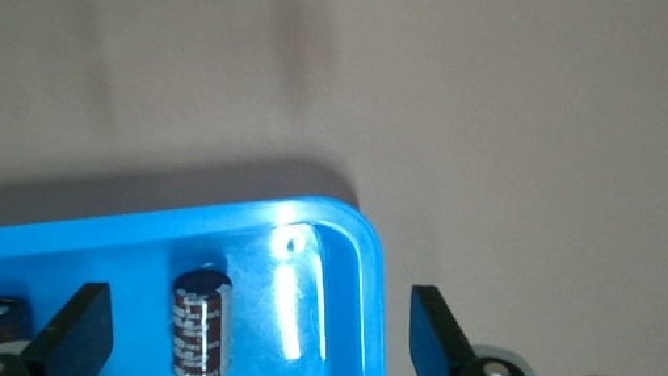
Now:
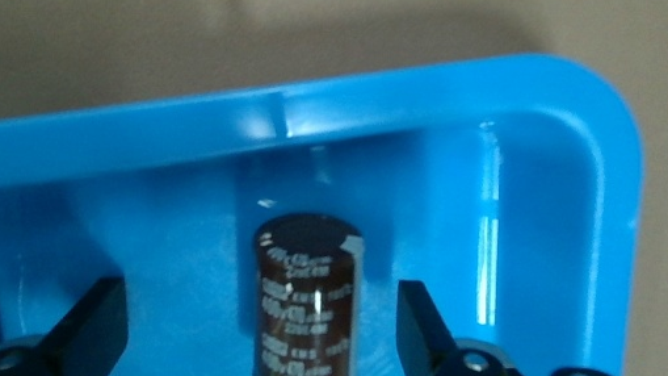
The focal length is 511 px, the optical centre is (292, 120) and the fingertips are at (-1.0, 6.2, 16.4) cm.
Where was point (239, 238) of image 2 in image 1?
[168, 282]
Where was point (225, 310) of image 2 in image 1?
[160, 324]
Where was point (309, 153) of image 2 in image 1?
[205, 240]
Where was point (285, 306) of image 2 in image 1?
[184, 320]
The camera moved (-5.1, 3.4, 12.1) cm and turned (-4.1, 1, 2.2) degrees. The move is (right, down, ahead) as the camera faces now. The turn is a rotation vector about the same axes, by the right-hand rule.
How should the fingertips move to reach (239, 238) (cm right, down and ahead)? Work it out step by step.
Same point in image 1: (168, 282)
Lens distortion: small
With the camera's turn undone = (168, 282) rotated by (4.1, -1, -2.2) degrees = (167, 248)
Shift in x = 167 − 239 = -72 px
Pixels from centre = 167 − 292 = -125 px
Depth = (focal length × move right − pixels from centre × move ahead) ÷ shift = (511 × (-5.1) − (-125) × 12.1) ÷ (-72) = (-2606.1 − (-1512.5)) ÷ (-72) = -1093.6 ÷ (-72) = 15.2 cm
Right of the camera = (x − centre x) × depth ÷ focal length = (239 − 292) × 15.2 ÷ 511 = -1.6 cm
Down from the camera = (y − centre y) × depth ÷ focal length = (238 − 120) × 15.2 ÷ 511 = 3.5 cm
Offset = (right, down, depth) − fingertips = (-1.6, 3.5, 15.2) − (-1.0, 6.2, 16.4) = (-0.6, -2.7, -1.2) cm
Between the fingers? no
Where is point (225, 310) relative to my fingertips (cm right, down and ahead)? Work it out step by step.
Same point in image 1: (160, 324)
Lens distortion: small
With the camera's turn undone = (160, 324) rotated by (4.1, -1, -2.2) degrees = (161, 288)
Shift in x = 161 − 225 = -64 px
Pixels from centre = 161 − 292 = -131 px
Depth = (focal length × move right − pixels from centre × move ahead) ÷ shift = (511 × (-5.1) − (-131) × 12.1) ÷ (-64) = (-2606.1 − (-1585.1)) ÷ (-64) = -1021 ÷ (-64) = 16.0 cm
Right of the camera = (x − centre x) × depth ÷ focal length = (225 − 292) × 16.0 ÷ 511 = -2.1 cm
Down from the camera = (y − centre y) × depth ÷ focal length = (310 − 120) × 16.0 ÷ 511 = 5.9 cm
Offset = (right, down, depth) − fingertips = (-2.1, 5.9, 16.0) − (-1.0, 6.2, 16.4) = (-1.1, -0.3, -0.4) cm
Between the fingers? yes
